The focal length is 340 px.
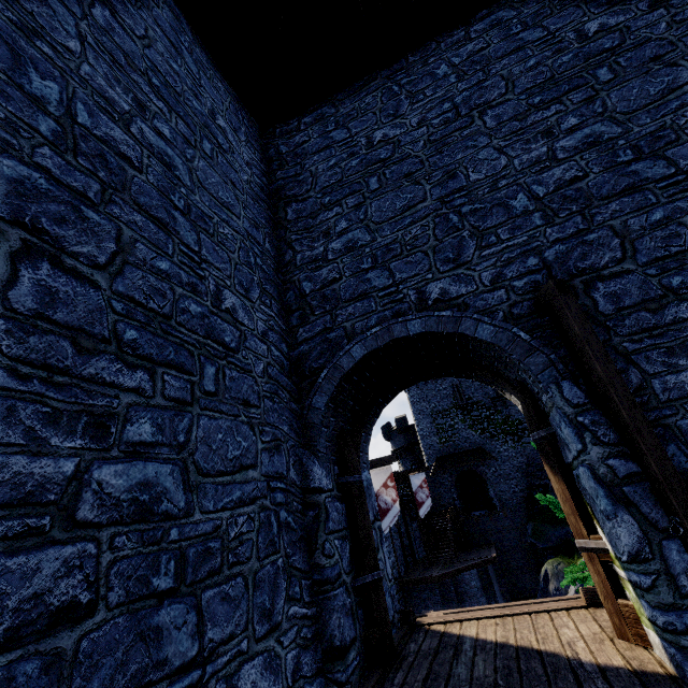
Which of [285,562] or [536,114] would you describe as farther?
[536,114]

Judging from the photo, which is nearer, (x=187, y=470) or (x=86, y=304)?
(x=86, y=304)

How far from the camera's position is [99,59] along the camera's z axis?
3334 mm

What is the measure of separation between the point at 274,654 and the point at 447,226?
5.25m

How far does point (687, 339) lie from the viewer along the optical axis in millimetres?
3457

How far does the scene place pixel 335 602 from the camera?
3.71 metres

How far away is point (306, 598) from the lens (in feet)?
11.7

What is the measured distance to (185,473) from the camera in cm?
268

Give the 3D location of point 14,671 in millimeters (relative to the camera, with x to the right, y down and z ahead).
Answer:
(-1431, 1422, 1494)

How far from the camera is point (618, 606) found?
3424 millimetres

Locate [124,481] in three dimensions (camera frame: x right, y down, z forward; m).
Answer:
(-1.41, 0.88, 2.21)

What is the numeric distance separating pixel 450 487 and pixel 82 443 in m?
35.3

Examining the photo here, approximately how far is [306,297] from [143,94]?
311 cm

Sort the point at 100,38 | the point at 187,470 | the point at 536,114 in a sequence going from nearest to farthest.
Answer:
1. the point at 187,470
2. the point at 100,38
3. the point at 536,114

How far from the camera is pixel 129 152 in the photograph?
10.8 feet

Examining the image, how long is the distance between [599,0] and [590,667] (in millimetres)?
8866

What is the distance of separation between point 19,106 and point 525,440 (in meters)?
36.6

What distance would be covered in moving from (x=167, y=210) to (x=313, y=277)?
251 centimetres

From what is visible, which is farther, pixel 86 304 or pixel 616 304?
pixel 616 304

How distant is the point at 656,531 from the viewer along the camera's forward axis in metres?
2.89

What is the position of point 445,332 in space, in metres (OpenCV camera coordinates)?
(1.30, -0.14, 4.40)

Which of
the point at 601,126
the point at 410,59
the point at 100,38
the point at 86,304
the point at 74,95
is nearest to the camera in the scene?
the point at 86,304

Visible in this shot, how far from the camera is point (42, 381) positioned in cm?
196
